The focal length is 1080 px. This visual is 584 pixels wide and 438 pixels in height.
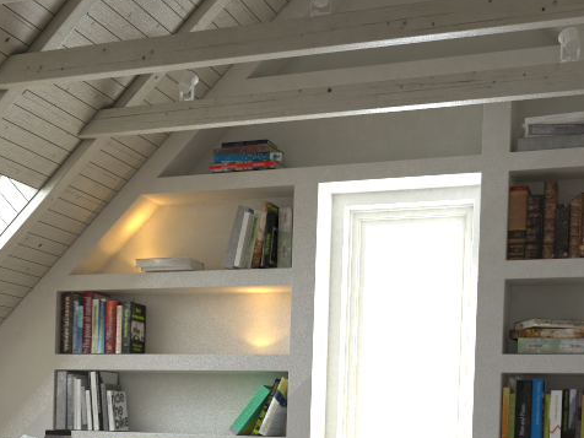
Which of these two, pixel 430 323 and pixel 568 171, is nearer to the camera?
pixel 568 171

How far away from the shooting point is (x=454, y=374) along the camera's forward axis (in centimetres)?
434

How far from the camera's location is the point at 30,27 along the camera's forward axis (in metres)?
3.42

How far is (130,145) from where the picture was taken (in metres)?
4.33

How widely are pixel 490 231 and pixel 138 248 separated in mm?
1505

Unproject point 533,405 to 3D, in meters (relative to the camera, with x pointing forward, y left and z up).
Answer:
(3.91, -0.86, -0.66)

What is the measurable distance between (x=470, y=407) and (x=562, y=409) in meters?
0.38

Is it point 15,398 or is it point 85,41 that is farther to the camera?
point 15,398

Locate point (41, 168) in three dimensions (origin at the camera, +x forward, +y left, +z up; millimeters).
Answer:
(3991, 913, 188)

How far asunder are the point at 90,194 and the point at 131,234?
14.8 inches

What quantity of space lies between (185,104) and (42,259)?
3.33 ft

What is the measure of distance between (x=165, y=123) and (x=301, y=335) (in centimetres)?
95

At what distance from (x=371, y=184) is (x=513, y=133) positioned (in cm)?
54

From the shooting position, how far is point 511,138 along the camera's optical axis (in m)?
4.10

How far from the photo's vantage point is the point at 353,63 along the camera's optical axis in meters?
4.53

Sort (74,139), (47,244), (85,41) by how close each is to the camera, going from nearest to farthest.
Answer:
(85,41) < (74,139) < (47,244)

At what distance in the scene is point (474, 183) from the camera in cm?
426

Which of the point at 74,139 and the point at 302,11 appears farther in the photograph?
the point at 302,11

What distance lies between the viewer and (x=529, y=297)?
13.6 feet

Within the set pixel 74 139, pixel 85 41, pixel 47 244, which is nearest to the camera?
pixel 85 41

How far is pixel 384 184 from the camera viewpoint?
429 cm

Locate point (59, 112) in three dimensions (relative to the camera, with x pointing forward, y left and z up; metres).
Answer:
(3.84, 0.81, 0.37)

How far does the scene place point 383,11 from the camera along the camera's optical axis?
3.09 m
